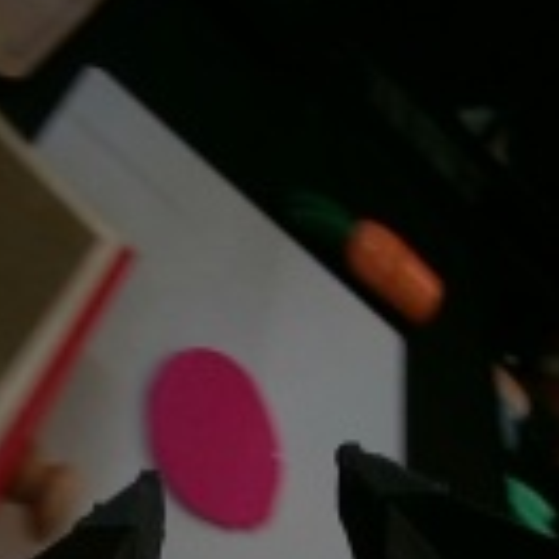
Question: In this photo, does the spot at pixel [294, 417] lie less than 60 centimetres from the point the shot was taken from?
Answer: Yes.

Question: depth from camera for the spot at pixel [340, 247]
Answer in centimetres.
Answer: 53.3 centimetres.

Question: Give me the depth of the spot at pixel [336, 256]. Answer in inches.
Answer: 21.0 inches.

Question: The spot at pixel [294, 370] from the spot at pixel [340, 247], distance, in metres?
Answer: 0.127 metres.

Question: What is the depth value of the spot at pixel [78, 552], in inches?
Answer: 3.9 inches.

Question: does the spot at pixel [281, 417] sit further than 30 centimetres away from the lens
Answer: Yes.

